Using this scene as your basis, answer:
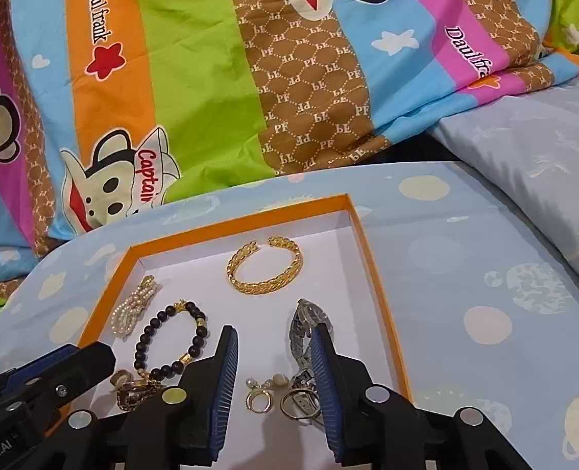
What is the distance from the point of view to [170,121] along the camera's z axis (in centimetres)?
39.7

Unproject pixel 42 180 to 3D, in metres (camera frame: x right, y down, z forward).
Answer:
(-0.479, -0.118, 0.476)

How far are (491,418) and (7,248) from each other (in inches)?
29.40

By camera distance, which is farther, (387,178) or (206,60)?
(206,60)

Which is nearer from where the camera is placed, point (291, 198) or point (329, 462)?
point (329, 462)

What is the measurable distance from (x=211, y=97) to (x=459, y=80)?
1.106 ft

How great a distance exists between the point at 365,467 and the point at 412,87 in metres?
0.41

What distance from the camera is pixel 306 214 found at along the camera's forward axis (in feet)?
0.85

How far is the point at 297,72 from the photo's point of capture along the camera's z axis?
0.39m

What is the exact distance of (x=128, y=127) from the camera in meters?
0.40

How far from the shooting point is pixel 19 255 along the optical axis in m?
0.46

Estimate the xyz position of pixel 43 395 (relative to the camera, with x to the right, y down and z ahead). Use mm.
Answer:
(-98, 62, 85)

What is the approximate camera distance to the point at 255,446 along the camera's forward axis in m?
0.13

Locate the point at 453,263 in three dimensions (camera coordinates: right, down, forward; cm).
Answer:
(11.6, 1.8, 20.1)

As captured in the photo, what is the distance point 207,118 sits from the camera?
1.298 ft

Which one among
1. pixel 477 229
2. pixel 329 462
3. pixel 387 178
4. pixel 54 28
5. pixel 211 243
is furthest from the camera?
pixel 54 28

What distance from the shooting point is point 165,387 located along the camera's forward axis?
0.568 feet

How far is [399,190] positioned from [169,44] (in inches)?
15.27

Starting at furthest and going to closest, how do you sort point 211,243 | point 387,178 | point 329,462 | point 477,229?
point 387,178 → point 211,243 → point 477,229 → point 329,462

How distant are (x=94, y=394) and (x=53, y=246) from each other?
392 mm

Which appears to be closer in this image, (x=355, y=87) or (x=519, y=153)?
(x=519, y=153)

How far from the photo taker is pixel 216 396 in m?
0.08

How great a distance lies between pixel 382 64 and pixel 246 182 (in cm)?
23.6
